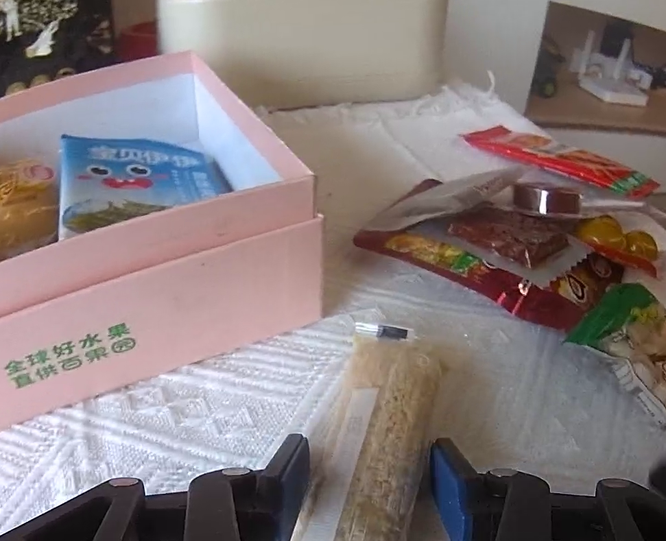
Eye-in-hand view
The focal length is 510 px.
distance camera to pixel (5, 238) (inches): 8.4
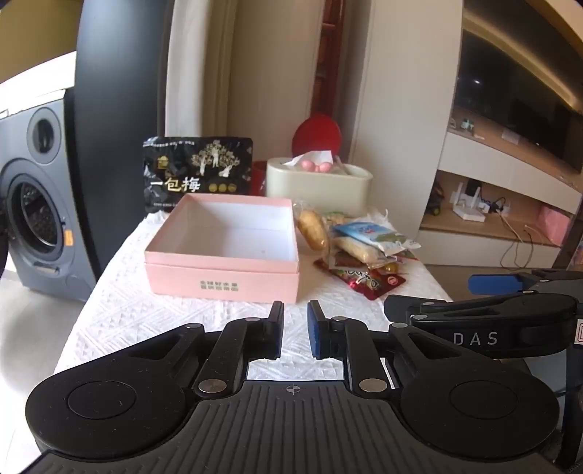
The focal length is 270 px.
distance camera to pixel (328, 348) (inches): 3.9
